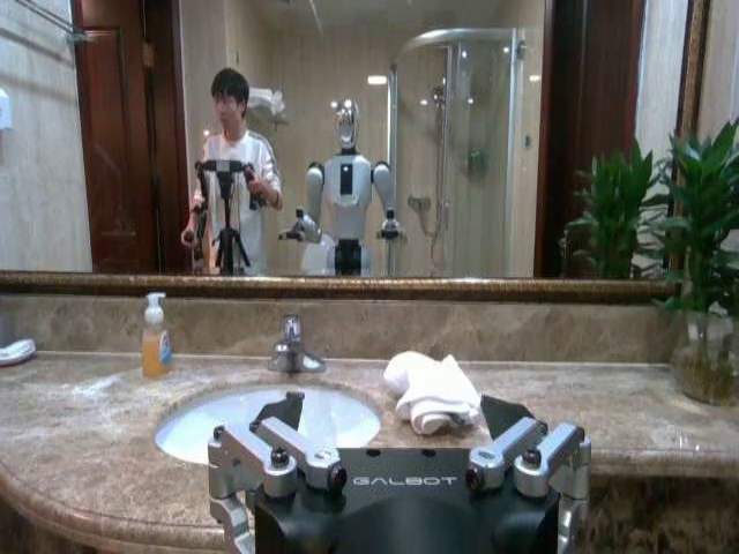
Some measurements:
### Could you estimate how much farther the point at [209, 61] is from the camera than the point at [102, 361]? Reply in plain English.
My estimate is 1.291 m.

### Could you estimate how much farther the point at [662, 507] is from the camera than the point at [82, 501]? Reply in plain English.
My estimate is 0.097 m.

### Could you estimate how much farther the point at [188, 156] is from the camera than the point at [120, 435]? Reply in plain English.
My estimate is 1.616 m.

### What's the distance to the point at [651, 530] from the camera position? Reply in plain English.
0.631 m from the camera.

